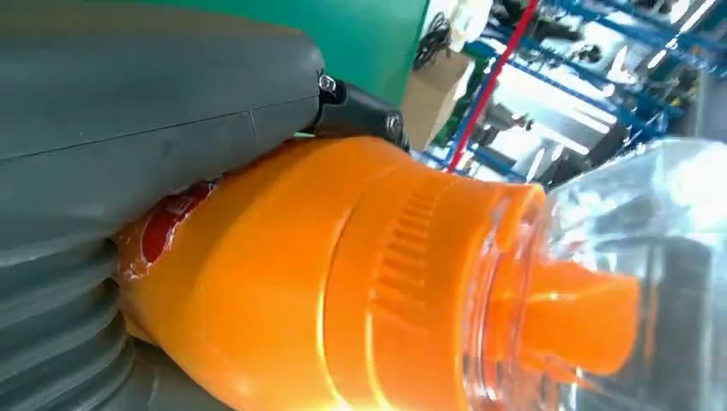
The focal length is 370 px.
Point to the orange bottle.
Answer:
[343, 292]

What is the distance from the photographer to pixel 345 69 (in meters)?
0.591
